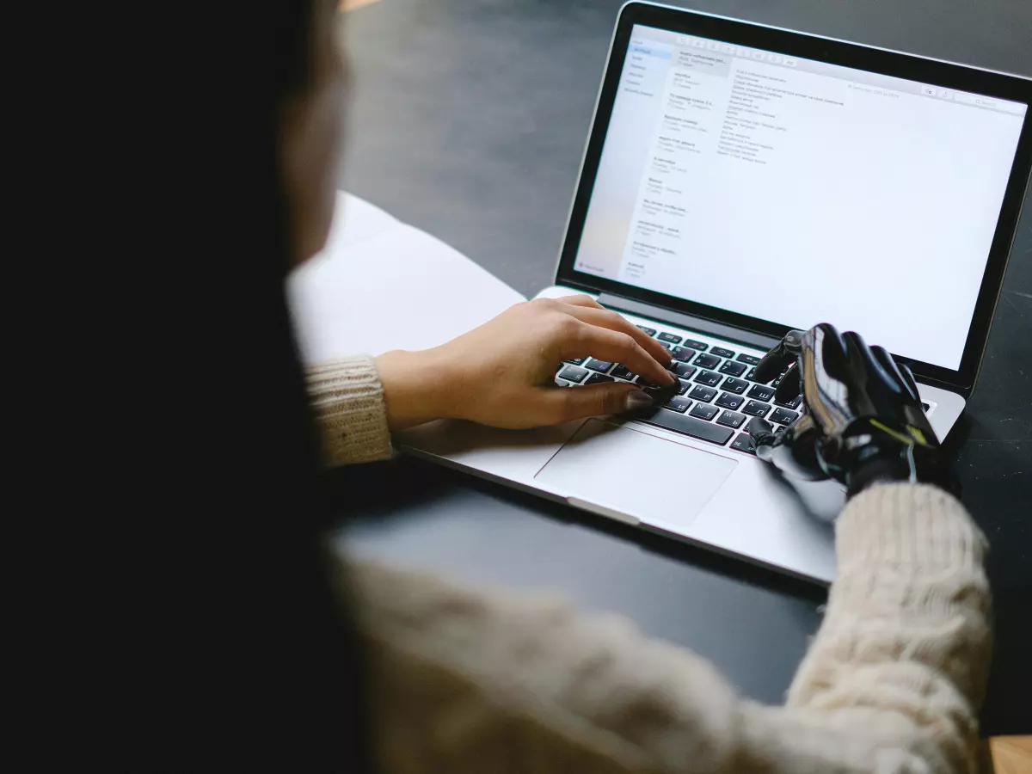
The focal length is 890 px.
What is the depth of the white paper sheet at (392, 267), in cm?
93.4
